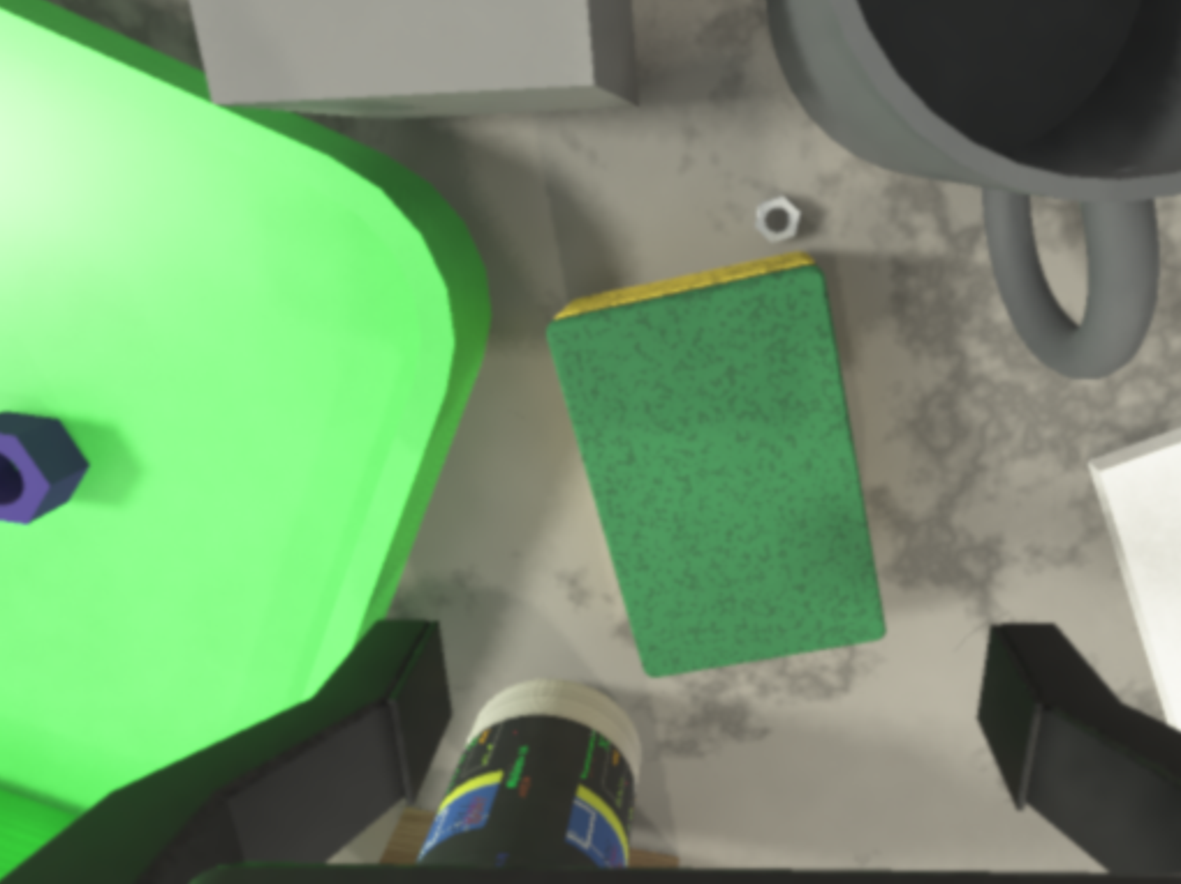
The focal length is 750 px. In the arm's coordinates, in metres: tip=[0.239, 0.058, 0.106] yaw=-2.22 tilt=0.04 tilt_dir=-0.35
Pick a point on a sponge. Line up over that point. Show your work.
Sponge: at (723, 463)
Where the gripper would land: (714, 513)
Offset right in the image ≈ 0.002 m
Offset up in the image ≈ 0.013 m
Image right, in the arm's axes = (cos(yaw), sin(yaw)) = (cos(-2.22), sin(-2.22)) = (-0.605, -0.797)
Image up, in the arm's axes = (-sin(yaw), cos(yaw)) = (0.797, -0.605)
Move = offset right · image right + offset up · image up = 0.002 · (-0.605, -0.797) + 0.013 · (0.797, -0.605) = (0.009, -0.009) m
Target = tip + move = (0.239, 0.058) + (0.009, -0.009) = (0.248, 0.049) m
Distance to move = √(0.009² + (-0.009)²) = 0.013 m
Lined up to begin with (within 0.02 m)? 0.013 < 0.02, so yes
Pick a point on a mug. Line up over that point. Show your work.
Mug: at (1096, 21)
Where the gripper would land: (714, 513)
Offset right in the image ≈ 0.084 m
Offset up in the image ≈ 0.110 m
Image right, in the arm's axes = (cos(yaw), sin(yaw)) = (cos(-2.22), sin(-2.22)) = (-0.605, -0.797)
Image up, in the arm's axes = (-sin(yaw), cos(yaw)) = (0.797, -0.605)
Move = offset right · image right + offset up · image up = 0.084 · (-0.605, -0.797) + 0.110 · (0.797, -0.605) = (0.037, -0.133) m
Target = tip + move = (0.239, 0.058) + (0.037, -0.133) = (0.276, -0.075) m
Distance to move = √(0.037² + (-0.133)²) = 0.138 m
Lined up to begin with (within 0.02 m)? 0.138 ≥ 0.02, so no
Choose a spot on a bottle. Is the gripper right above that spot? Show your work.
Bottle: at (540, 783)
Where the gripper would land: (714, 513)
Offset right in the image ≈ -0.045 m
Offset up in the image ≈ -0.072 m
Image right, in the arm's axes = (cos(yaw), sin(yaw)) = (cos(-2.22), sin(-2.22)) = (-0.605, -0.797)
Image up, in the arm's axes = (-sin(yaw), cos(yaw)) = (0.797, -0.605)
Move = offset right · image right + offset up · image up = -0.045 · (-0.605, -0.797) + (-0.072) · (0.797, -0.605) = (-0.030, 0.079) m
Target = tip + move = (0.239, 0.058) + (-0.030, 0.079) = (0.209, 0.137) m
Distance to move = √((-0.030)² + 0.079²) = 0.085 m
Lined up (within 0.02 m)? 0.085 ≥ 0.02, so no
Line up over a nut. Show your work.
Nut: at (790, 223)
Where the gripper would land: (714, 513)
Offset right in the image ≈ 0.018 m
Offset up in the image ≈ 0.066 m
Image right, in the arm's axes = (cos(yaw), sin(yaw)) = (cos(-2.22), sin(-2.22)) = (-0.605, -0.797)
Image up, in the arm's axes = (-sin(yaw), cos(yaw)) = (0.797, -0.605)
Move = offset right · image right + offset up · image up = 0.018 · (-0.605, -0.797) + 0.066 · (0.797, -0.605) = (0.042, -0.054) m
Target = tip + move = (0.239, 0.058) + (0.042, -0.054) = (0.281, 0.004) m
Distance to move = √(0.042² + (-0.054)²) = 0.068 m
Lined up to begin with (within 0.02 m)? 0.068 ≥ 0.02, so no
